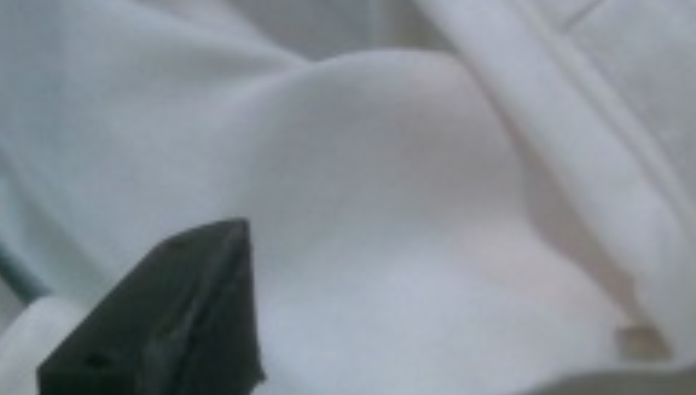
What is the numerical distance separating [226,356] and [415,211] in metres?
0.11

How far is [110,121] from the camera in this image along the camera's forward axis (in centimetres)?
19.1

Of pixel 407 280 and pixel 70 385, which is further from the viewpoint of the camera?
pixel 407 280

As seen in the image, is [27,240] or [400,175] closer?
[400,175]

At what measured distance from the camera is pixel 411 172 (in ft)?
0.62

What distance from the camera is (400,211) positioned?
190 mm

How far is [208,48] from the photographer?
181mm

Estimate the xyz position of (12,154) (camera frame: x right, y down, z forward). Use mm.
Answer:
(-89, -12, 222)

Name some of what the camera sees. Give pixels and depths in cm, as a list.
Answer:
- bag (469, 269): 19.0 cm

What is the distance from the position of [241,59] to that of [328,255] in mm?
50

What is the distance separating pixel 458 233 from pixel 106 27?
0.10 metres

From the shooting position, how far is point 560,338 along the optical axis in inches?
6.98

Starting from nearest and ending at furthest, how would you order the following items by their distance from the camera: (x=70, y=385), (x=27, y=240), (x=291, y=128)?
(x=70, y=385), (x=291, y=128), (x=27, y=240)

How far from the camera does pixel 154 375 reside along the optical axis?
0.07 metres

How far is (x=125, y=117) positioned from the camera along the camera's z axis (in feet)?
0.62

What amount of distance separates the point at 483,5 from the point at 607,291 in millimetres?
76

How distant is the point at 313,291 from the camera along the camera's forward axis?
7.55 inches

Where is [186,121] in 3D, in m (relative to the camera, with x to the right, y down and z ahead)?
(-0.036, -0.017, 0.184)
